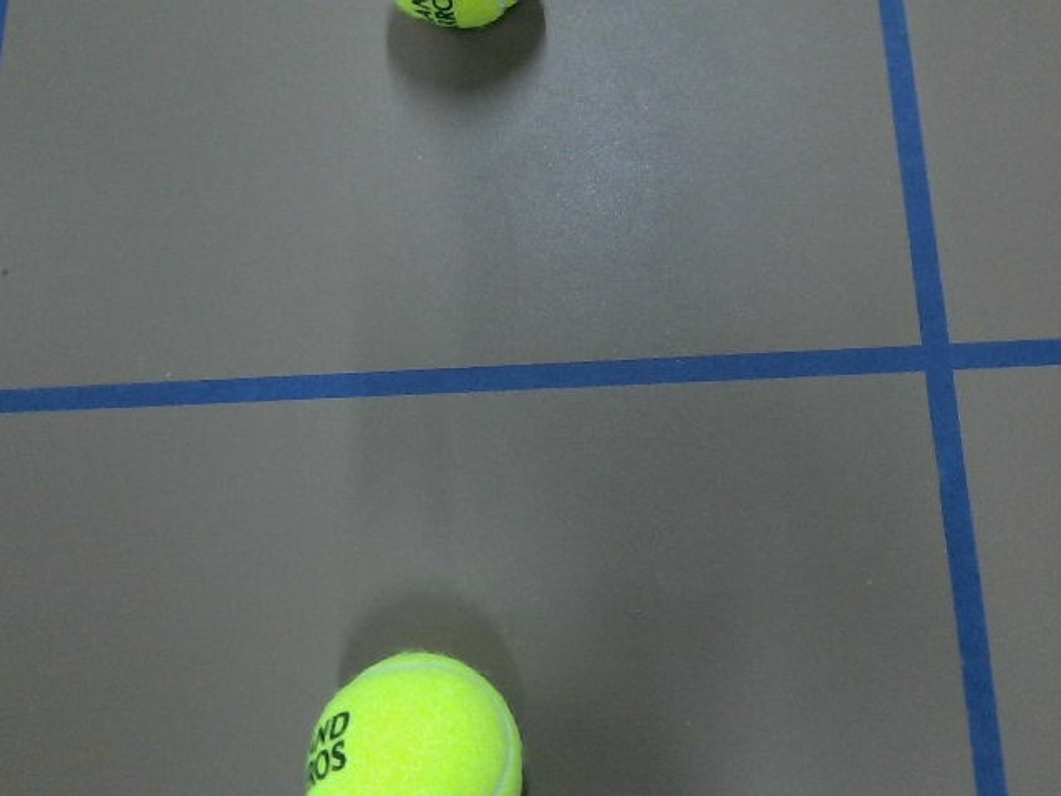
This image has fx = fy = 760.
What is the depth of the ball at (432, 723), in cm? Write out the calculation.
Real span ≈ 6.2 cm
Edges: (319, 723), (514, 723)
Span in pixels = 514 - 319 = 195 px
Depth = focal length * real span / span in pixels = 760 * 6.2 / 195 = 24.2 cm
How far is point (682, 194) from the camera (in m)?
0.311
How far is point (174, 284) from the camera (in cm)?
32.5
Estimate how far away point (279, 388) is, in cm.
31.3
